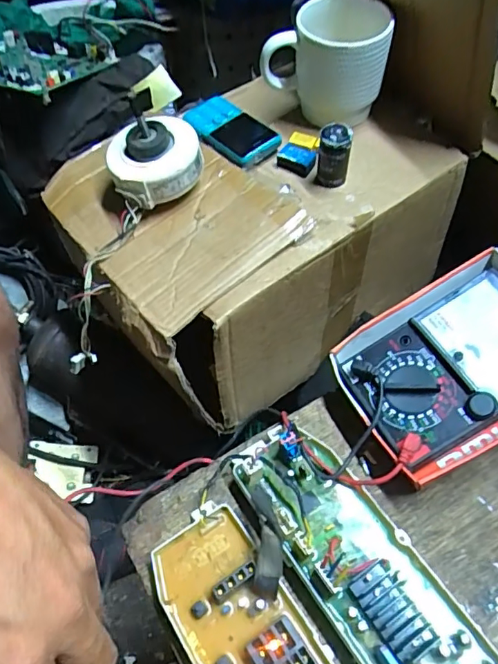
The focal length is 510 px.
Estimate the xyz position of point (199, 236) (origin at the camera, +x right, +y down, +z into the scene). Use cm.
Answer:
(-4.7, -8.9, 48.0)

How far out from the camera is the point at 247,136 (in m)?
0.57

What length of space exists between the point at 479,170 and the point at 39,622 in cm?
56.7

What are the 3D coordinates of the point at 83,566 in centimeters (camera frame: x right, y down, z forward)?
(-7.5, 10.7, 22.7)

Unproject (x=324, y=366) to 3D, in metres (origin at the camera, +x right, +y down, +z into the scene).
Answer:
(0.093, 0.042, 0.620)

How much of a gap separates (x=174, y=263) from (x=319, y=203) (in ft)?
0.50

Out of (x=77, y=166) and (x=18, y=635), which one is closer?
(x=18, y=635)

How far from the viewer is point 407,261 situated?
59.4cm

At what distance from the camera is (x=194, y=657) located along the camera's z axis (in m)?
0.31

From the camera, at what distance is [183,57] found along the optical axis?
74.1 centimetres

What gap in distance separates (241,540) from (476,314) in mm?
248

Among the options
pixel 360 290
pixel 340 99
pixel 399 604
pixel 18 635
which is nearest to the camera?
pixel 18 635

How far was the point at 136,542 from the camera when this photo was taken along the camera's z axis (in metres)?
0.36

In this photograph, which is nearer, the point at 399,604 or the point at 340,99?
the point at 399,604

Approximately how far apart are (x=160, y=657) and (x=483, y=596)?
0.43 m

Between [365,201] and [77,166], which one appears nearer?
[365,201]

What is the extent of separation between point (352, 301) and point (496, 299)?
196 mm

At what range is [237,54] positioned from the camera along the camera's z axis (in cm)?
76.4

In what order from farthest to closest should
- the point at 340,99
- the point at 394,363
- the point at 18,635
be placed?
the point at 340,99, the point at 394,363, the point at 18,635

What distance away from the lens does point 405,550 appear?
13.42 inches

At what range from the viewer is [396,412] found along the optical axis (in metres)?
0.38

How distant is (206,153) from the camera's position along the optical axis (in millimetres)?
540

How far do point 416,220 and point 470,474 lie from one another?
0.28m
